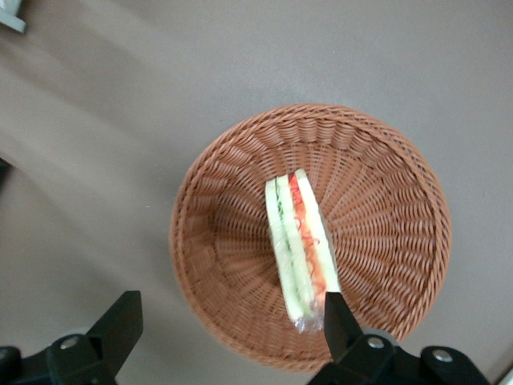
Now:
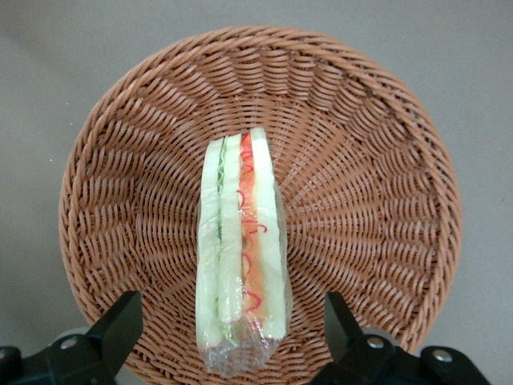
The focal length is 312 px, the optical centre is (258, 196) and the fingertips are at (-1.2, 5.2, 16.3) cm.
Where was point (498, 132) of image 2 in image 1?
[473, 147]
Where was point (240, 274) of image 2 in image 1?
[307, 272]
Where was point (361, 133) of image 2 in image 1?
[372, 162]
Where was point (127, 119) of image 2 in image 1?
[209, 175]
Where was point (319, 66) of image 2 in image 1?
[338, 125]
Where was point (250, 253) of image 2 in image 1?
[312, 258]
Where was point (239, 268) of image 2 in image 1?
[307, 269]
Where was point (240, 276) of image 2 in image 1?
[308, 273]
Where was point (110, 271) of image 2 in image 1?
[204, 281]
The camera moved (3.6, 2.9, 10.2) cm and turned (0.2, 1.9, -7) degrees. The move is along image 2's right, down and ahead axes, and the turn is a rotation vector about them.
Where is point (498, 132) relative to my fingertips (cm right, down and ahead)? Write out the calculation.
Match in image 1: (473, 147)
Lens distortion: small
Without the rotation = (473, 147) rotated by (-0.2, -1.9, 7) degrees = (462, 175)
Parallax in y = 175 - 132 = 43 px
Pixels from centre = 175 - 196 = -21 px
Depth = (focal length · move down - pixels from centre · move ahead) / parallax = (312 · 2.9 - (-21) · 10.2) / 43 = (904.8 - (-214.2)) / 43 = 1119 / 43 = 26.0 cm
Right of the camera = (x - centre x) · depth / focal length = (498 - 258) · 26.0 / 312 = 20.0 cm
Down from the camera = (y - centre y) · depth / focal length = (132 - 196) · 26.0 / 312 = -5.3 cm
From the fingertips = (right, down, depth) - fingertips = (20.0, -5.3, 26.0) - (-1.2, 5.2, 16.3) = (21.2, -10.5, 9.7) cm
Would the fingertips close on that exact spot? no
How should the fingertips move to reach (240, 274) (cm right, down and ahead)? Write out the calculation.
Match in image 1: (307, 272)
Lens distortion: small
Without the rotation = (307, 272) rotated by (-0.2, -1.9, 7) degrees = (287, 278)
Parallax in x = 287 - 240 = 47 px
Pixels from centre = 287 - 258 = 29 px
Depth = (focal length · move right - pixels from centre · move ahead) / parallax = (312 · 3.6 - 29 · 10.2) / 47 = (1123.2 - 295.8) / 47 = 827.4 / 47 = 17.6 cm
Right of the camera = (x - centre x) · depth / focal length = (240 - 258) · 17.6 / 312 = -1.0 cm
Down from the camera = (y - centre y) · depth / focal length = (274 - 196) · 17.6 / 312 = 4.4 cm
From the fingertips = (right, down, depth) - fingertips = (-1.0, 4.4, 17.6) - (-1.2, 5.2, 16.3) = (0.2, -0.8, 1.3) cm
Would the fingertips close on that exact spot? maybe
